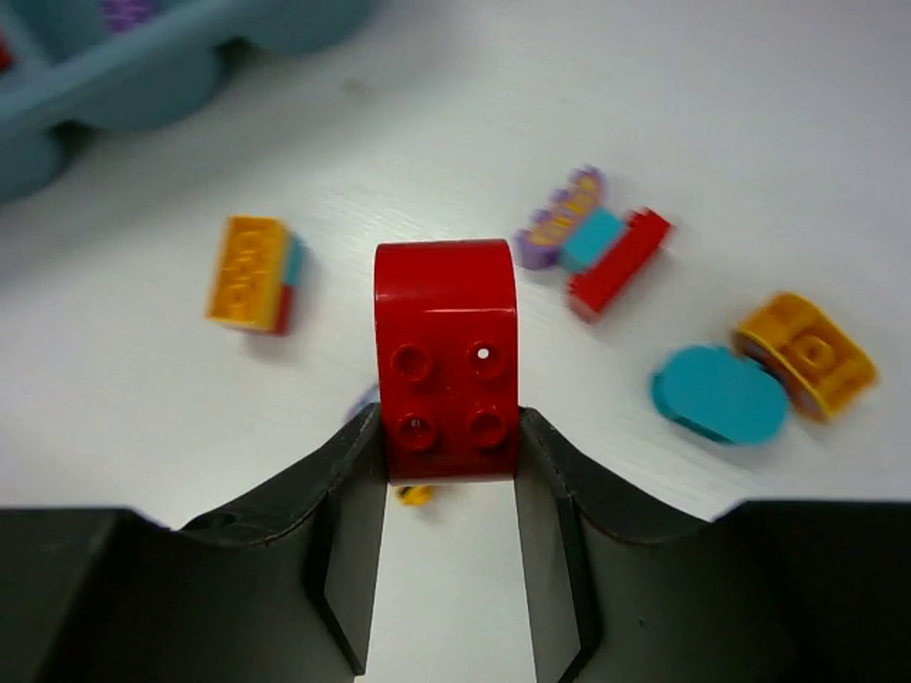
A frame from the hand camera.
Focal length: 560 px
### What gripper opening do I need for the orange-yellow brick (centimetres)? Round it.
3

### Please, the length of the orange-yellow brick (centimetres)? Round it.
6

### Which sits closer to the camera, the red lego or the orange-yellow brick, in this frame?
red lego

